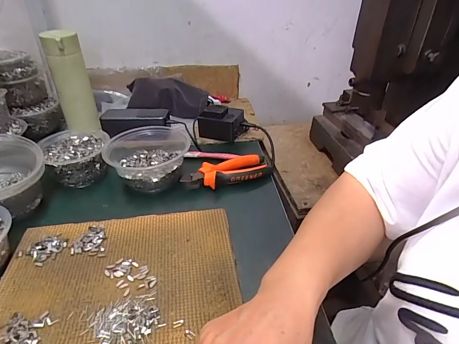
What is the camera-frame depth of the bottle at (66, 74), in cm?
60.1
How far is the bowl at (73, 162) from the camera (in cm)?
52.9
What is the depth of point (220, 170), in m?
0.513
